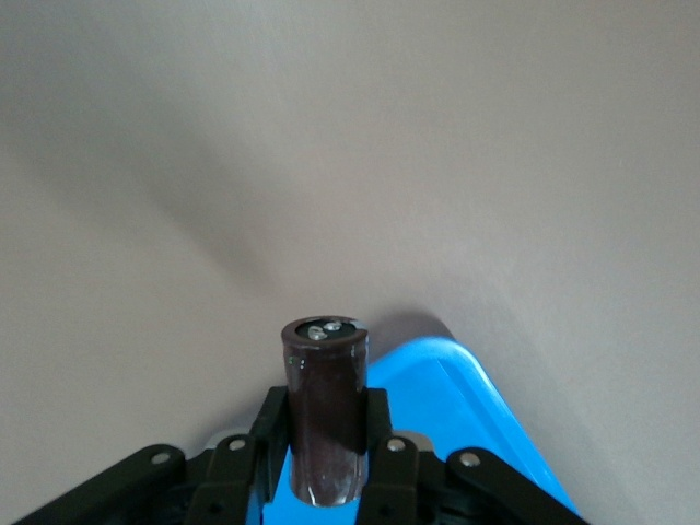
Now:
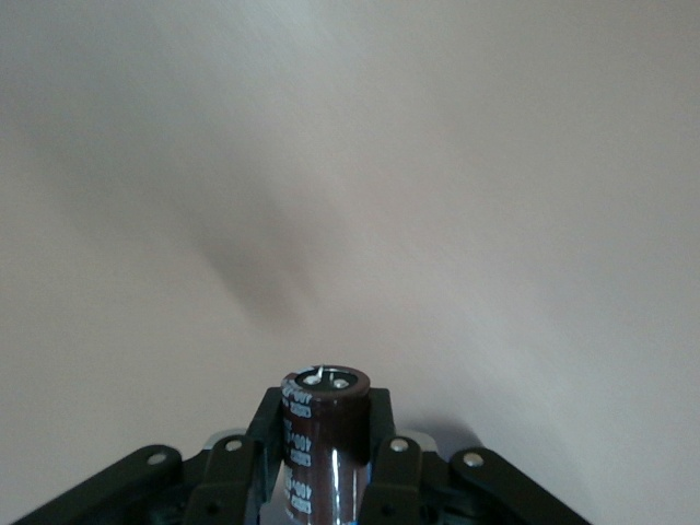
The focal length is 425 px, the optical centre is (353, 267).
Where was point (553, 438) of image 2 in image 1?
[513, 320]
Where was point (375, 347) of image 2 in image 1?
[346, 259]
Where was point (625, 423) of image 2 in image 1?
[573, 300]
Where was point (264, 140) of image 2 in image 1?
[220, 85]
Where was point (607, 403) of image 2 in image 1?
[555, 283]
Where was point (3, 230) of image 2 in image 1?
[3, 197]
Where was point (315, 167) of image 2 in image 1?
[270, 104]
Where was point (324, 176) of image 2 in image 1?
[279, 111]
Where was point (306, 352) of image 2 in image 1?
[287, 272]
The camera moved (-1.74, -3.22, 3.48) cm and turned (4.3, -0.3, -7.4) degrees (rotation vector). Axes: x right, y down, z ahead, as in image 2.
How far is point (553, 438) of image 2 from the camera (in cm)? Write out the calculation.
Same point in image 1: (513, 320)
Lens distortion: small
Corrected for the turn = (513, 320) rotated by (-4.3, 0.3, 7.4) degrees = (507, 374)
Shift in y = 374 - 438 = -64 px
Pixels from centre = 374 - 267 = 107 px
Depth = (focal length * move down - pixels from centre * move ahead) / shift = (425 * (-3.22) - 107 * 3.48) / (-64) = (-1368.5 - 372.36) / (-64) = -1740.86 / (-64) = 27.2 cm
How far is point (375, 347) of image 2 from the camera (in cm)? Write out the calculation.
Same point in image 1: (346, 259)
Lens distortion: small
Corrected for the turn = (346, 259) rotated by (-4.3, 0.3, 7.4) degrees = (347, 290)
Shift in y = 290 - 347 = -57 px
Pixels from centre = 290 - 267 = 23 px
Depth = (focal length * move down - pixels from centre * move ahead) / shift = (425 * (-3.22) - 23 * 3.48) / (-57) = (-1368.5 - 80.04) / (-57) = -1448.54 / (-57) = 25.4 cm
